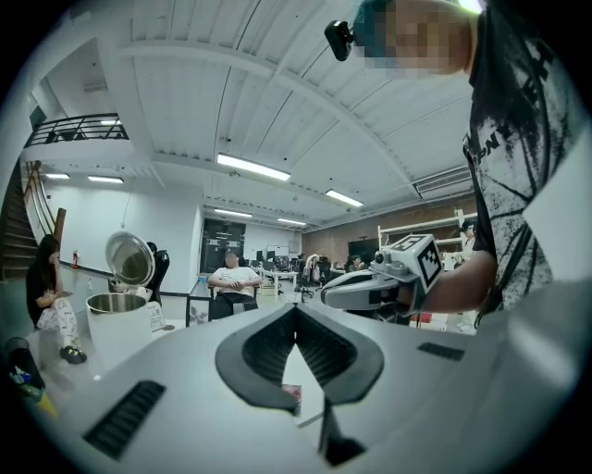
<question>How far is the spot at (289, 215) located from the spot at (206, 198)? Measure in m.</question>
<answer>about 2.80 meters</answer>
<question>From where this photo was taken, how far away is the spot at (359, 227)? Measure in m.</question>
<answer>about 4.57 meters</answer>
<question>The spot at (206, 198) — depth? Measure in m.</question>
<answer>about 3.91 meters</answer>
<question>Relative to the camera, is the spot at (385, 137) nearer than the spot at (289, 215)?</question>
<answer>yes</answer>
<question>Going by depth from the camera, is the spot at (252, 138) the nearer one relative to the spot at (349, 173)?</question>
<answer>yes</answer>
